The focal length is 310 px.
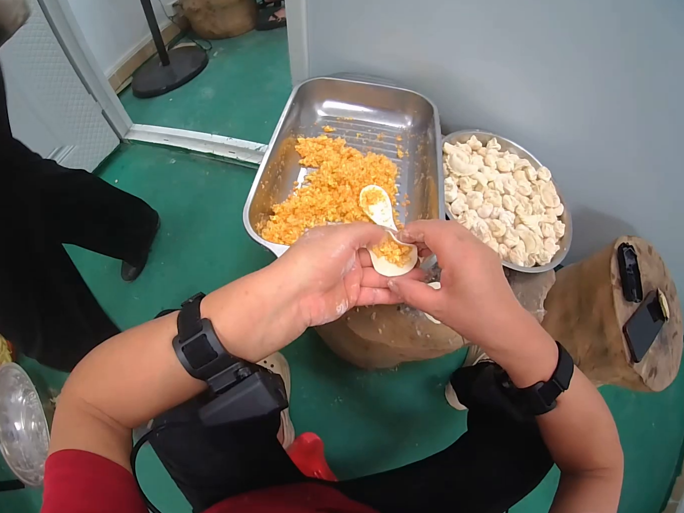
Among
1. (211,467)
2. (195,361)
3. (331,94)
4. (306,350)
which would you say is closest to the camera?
(195,361)

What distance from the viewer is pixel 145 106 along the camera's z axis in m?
1.086

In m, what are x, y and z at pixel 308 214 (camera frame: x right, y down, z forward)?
(-0.045, -0.057, 0.420)

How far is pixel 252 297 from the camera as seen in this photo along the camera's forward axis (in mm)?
203

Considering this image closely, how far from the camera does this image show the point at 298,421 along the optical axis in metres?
0.668

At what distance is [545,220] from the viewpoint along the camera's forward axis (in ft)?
1.369

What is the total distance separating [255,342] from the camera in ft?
0.674

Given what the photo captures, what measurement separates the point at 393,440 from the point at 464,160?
24.63 inches

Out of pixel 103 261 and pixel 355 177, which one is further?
pixel 103 261

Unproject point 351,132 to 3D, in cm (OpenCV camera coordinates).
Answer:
(1.9, -21.8, 51.2)

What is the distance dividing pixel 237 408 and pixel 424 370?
2.133 ft

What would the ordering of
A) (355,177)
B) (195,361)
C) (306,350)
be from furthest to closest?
1. (306,350)
2. (355,177)
3. (195,361)

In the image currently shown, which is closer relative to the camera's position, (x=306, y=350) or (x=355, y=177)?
(x=355, y=177)

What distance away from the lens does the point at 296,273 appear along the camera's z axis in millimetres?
210

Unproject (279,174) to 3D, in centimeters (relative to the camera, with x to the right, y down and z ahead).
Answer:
(-8.8, -11.9, 42.5)

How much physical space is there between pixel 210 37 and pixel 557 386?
2081 mm

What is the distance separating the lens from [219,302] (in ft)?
0.658

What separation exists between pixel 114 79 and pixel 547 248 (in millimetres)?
1844

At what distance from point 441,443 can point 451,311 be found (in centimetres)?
63.9

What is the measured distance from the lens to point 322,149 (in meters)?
0.460

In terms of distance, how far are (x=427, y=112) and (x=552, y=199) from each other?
0.895ft

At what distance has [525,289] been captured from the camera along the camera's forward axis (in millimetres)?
413
